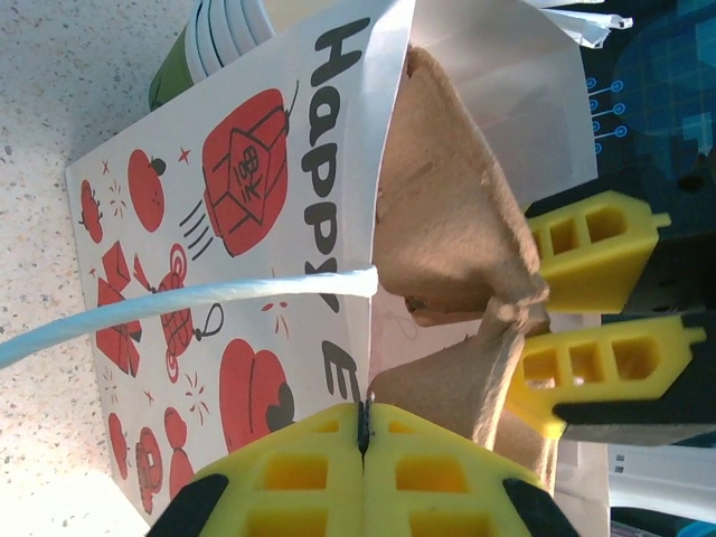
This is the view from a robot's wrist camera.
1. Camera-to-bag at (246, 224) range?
13.4 centimeters.
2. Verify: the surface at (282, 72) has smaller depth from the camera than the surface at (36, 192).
Yes.
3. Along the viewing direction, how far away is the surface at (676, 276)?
13.2 centimeters.
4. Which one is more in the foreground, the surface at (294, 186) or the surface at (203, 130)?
The surface at (294, 186).
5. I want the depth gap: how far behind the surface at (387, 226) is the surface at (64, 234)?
13.7 centimeters.
